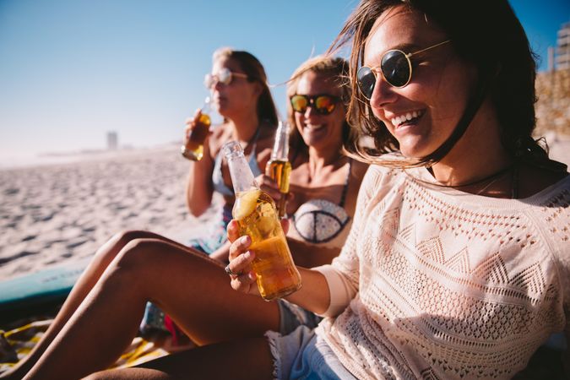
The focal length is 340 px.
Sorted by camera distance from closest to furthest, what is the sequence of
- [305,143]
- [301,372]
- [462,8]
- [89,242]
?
[462,8] → [301,372] → [305,143] → [89,242]

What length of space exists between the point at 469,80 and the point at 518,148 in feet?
1.24

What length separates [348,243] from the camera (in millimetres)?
1867

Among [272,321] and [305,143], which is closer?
[272,321]

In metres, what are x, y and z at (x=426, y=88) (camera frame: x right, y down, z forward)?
(0.55, -0.39, 1.31)

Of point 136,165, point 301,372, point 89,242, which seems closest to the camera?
point 301,372

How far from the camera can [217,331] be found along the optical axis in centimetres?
189

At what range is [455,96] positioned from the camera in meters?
1.33

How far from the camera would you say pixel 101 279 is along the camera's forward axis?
176 cm

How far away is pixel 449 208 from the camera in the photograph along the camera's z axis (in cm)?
145

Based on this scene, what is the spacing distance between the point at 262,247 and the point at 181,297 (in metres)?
0.71

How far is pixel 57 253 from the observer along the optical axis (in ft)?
17.6

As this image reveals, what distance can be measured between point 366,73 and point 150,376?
5.21 ft

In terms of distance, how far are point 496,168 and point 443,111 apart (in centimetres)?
37

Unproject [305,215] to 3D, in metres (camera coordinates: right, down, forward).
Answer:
(0.16, 0.20, 2.64)

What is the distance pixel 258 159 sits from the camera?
12.2 feet

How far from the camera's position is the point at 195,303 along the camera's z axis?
6.04ft

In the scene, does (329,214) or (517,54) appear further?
(329,214)

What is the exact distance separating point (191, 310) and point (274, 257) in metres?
0.74

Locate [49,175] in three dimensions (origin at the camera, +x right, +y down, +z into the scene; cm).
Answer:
(-1137, -71, 1641)

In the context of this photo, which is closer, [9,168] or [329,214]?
[329,214]

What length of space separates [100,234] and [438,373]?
6487 millimetres

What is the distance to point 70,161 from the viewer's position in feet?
86.6
